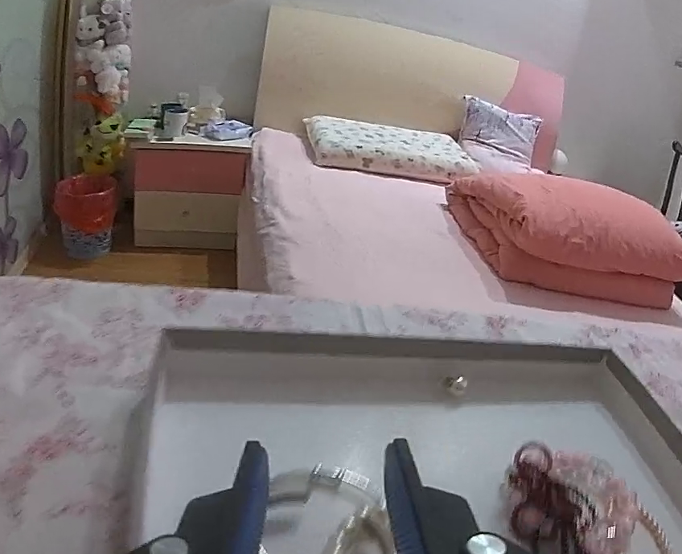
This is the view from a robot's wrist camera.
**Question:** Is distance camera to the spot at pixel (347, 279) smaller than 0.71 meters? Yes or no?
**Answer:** no

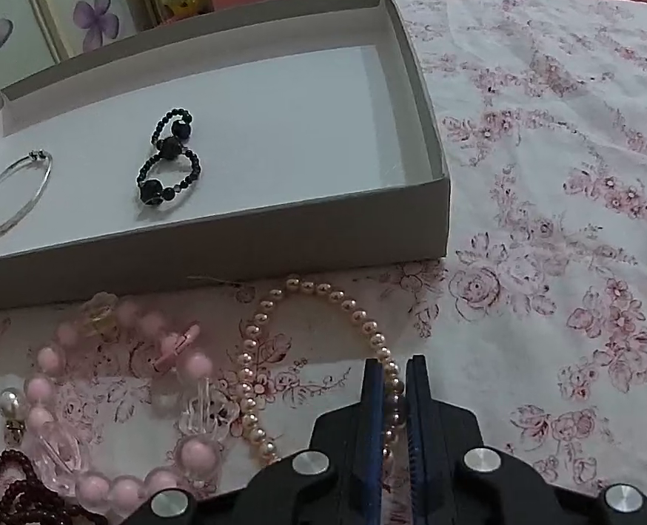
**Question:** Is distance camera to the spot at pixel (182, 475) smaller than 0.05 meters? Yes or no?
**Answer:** no

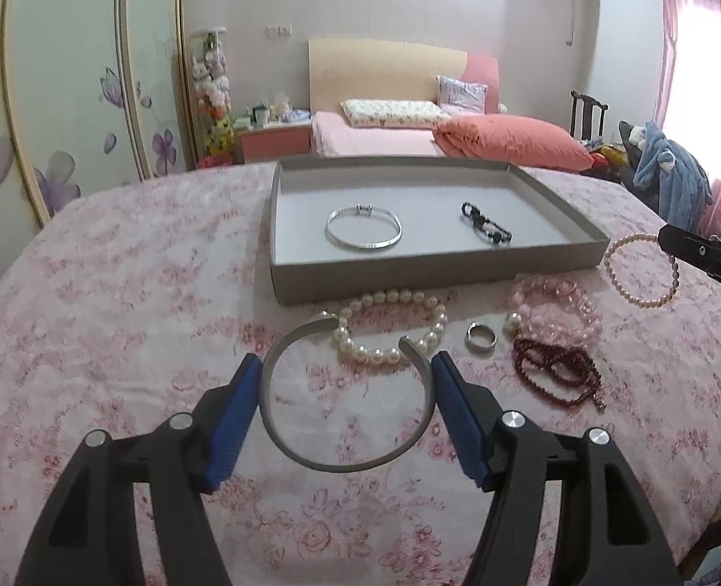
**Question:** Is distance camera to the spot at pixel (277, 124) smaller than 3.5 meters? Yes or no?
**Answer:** yes

